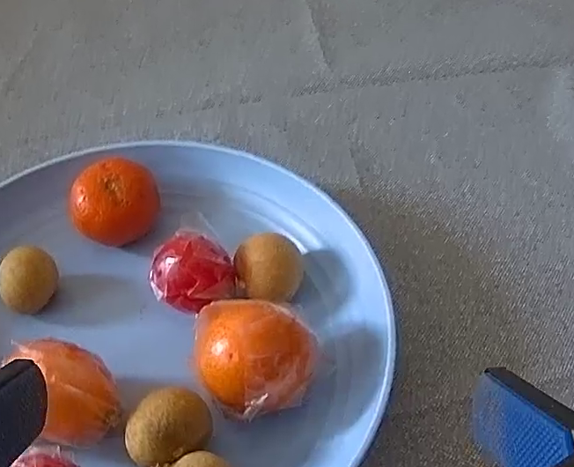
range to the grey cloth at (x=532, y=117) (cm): 33.2
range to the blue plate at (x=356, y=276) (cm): 24.2
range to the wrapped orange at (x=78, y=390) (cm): 20.4
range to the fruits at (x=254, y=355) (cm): 20.5
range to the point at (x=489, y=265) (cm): 26.7
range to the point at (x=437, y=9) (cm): 40.9
